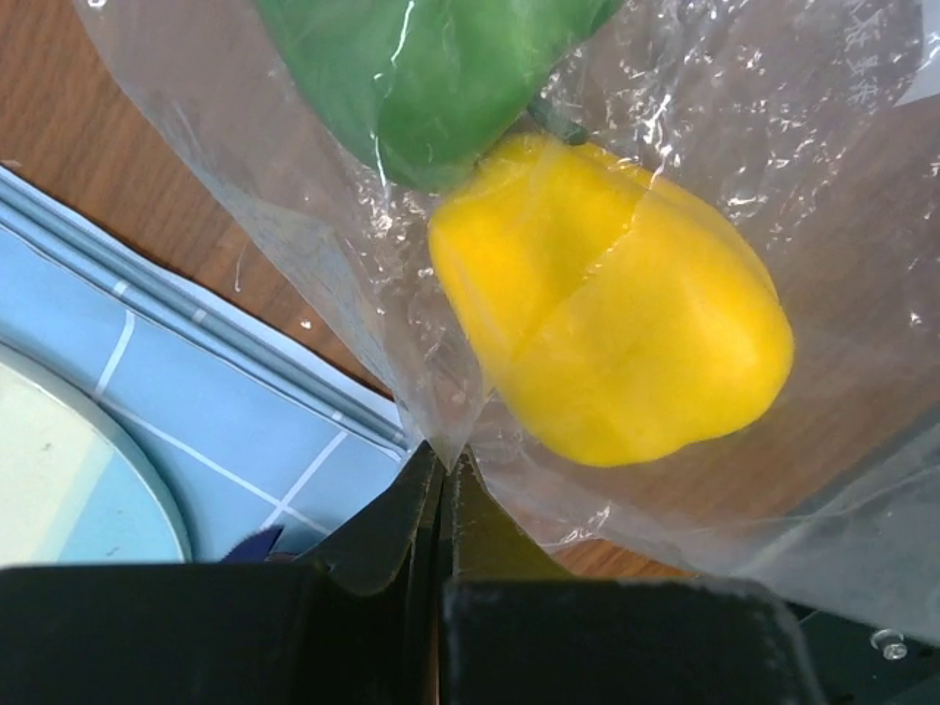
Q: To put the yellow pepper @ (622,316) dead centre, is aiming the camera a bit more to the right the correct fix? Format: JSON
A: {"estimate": "yes"}
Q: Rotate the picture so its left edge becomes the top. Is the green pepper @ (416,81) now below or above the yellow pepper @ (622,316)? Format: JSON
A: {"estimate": "above"}
